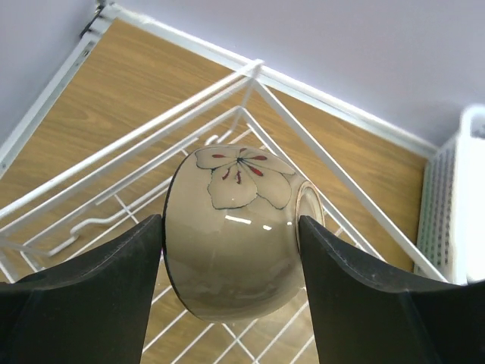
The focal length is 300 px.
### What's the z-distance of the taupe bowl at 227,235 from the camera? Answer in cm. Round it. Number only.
14

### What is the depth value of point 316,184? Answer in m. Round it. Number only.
0.40

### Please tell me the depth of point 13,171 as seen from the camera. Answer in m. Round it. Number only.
0.32

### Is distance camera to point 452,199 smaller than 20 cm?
nope

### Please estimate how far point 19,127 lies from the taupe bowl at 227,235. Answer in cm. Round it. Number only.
34

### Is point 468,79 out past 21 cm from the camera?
yep

